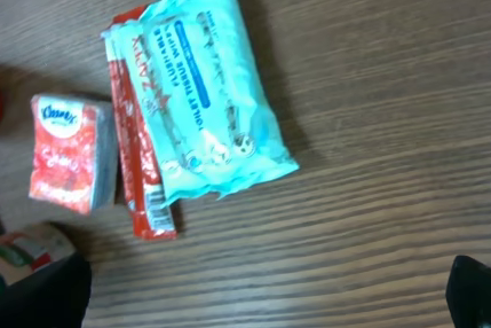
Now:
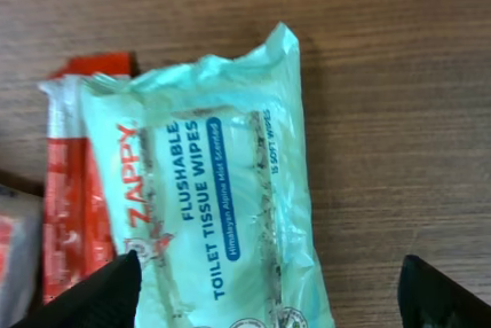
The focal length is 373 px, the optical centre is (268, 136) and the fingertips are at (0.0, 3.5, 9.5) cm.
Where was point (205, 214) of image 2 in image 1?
[185, 81]
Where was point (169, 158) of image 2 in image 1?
[159, 50]
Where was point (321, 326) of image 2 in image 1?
[269, 145]
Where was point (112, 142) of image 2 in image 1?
[130, 48]
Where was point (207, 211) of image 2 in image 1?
[186, 79]
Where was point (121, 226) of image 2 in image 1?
[140, 92]
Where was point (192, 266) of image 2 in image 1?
[183, 113]
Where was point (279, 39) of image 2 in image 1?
out of view
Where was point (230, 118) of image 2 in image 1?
[187, 19]
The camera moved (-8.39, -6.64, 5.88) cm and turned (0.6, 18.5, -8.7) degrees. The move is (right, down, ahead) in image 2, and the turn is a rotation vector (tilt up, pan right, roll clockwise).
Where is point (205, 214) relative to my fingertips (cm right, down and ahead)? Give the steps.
Match in image 1: (185, 81)
Lens distortion: small
Corrected for the turn = (185, 81) rotated by (-0.6, -18.5, 8.7) degrees = (55, 54)
Shift in y = 54 - 214 = -160 px
Pixels from centre = 54 - 136 = -82 px
Depth = (focal length * move down - pixels from centre * move ahead) / shift = (373 * (-6.64) - (-82) * 5.88) / (-160) = (-2476.72 - (-482.16)) / (-160) = -1994.56 / (-160) = 12.5 cm
Right of the camera = (x - centre x) * depth / focal length = (205 - 268) * 12.5 / 373 = -2.1 cm
Down from the camera = (y - centre y) * depth / focal length = (214 - 136) * 12.5 / 373 = 2.6 cm
Offset = (right, down, depth) - fingertips = (-2.1, 2.6, 12.5) - (0.0, 3.5, 9.5) = (-2.1, -0.9, 3.0) cm
Is that point where the fingertips would close? no
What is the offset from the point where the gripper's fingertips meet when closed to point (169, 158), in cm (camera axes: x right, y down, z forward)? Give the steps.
Match in image 1: (159, 50)
Lens distortion: small
Corrected for the turn = (159, 50) rotated by (-0.6, -18.5, 8.7) degrees = (28, 13)
Shift in y = 13 - 158 = -145 px
Pixels from centre = 13 - 136 = -123 px
Depth = (focal length * move down - pixels from centre * move ahead) / shift = (373 * (-6.64) - (-123) * 5.88) / (-145) = (-2476.72 - (-723.24)) / (-145) = -1753.48 / (-145) = 12.1 cm
Right of the camera = (x - centre x) * depth / focal length = (169 - 268) * 12.1 / 373 = -3.2 cm
Down from the camera = (y - centre y) * depth / focal length = (158 - 136) * 12.1 / 373 = 0.7 cm
Offset = (right, down, depth) - fingertips = (-3.2, 0.7, 12.1) - (0.0, 3.5, 9.5) = (-3.2, -2.8, 2.6) cm
Is that point where the fingertips would close? no
